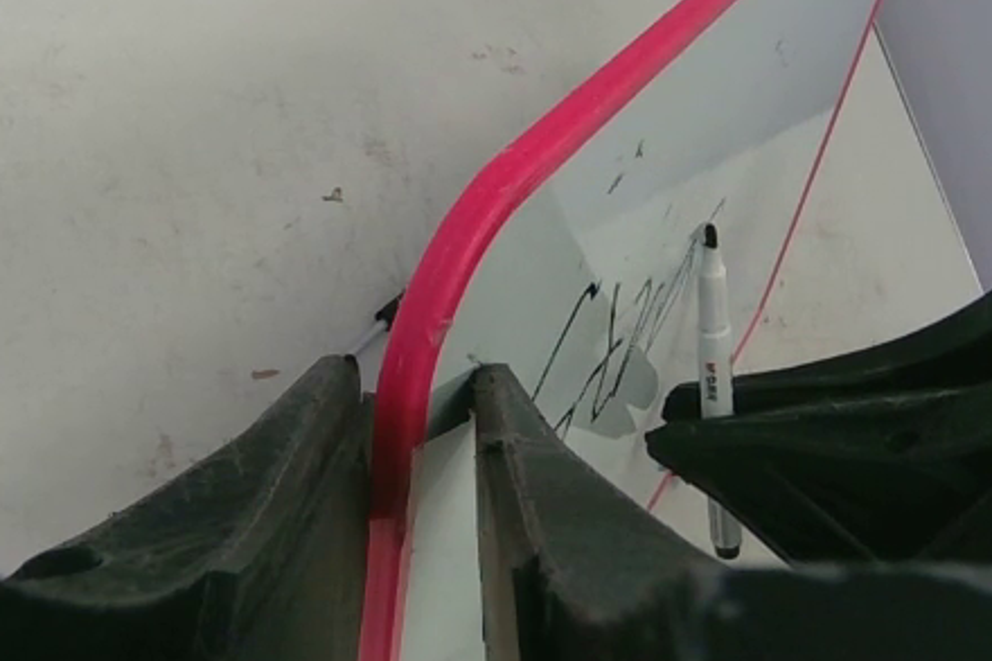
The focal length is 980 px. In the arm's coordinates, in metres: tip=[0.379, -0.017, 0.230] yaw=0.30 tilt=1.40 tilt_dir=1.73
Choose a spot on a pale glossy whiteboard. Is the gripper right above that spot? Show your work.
Pale glossy whiteboard: pixel (564, 233)
Going straight down, the gripper lands at: (416, 380)
Gap right in the picture ≈ 0.014 m
Gap up in the picture ≈ 0.022 m
Picture right, in the arm's axes = (cos(yaw), sin(yaw)) = (cos(0.30), sin(0.30)) = (0.955, 0.296)
Picture up, in the arm's axes = (-sin(yaw), cos(yaw)) = (-0.296, 0.955)
Move = gap right × picture right + gap up × picture up = 0.014 × (0.955, 0.296) + 0.022 × (-0.296, 0.955) = (0.007, 0.025) m
Target = tip + move = (0.379, -0.017) + (0.007, 0.025) = (0.386, 0.008) m
Length of the move = √(0.007² + 0.025²) = 0.026 m
Lined up (within 0.02 m)? 0.026 ≥ 0.02, so no
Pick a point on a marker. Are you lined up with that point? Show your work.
Marker: pixel (711, 285)
Going straight down, the gripper lands at: (416, 380)
Gap right in the picture ≈ 0.142 m
Gap up in the picture ≈ 0.076 m
Picture right, in the arm's axes = (cos(yaw), sin(yaw)) = (cos(0.30), sin(0.30)) = (0.955, 0.296)
Picture up, in the arm's axes = (-sin(yaw), cos(yaw)) = (-0.296, 0.955)
Move = gap right × picture right + gap up × picture up = 0.142 × (0.955, 0.296) + 0.076 × (-0.296, 0.955) = (0.113, 0.115) m
Target = tip + move = (0.379, -0.017) + (0.113, 0.115) = (0.492, 0.098) m
Length of the move = √(0.113² + 0.115²) = 0.161 m
Lined up (within 0.02 m)? 0.161 ≥ 0.02, so no
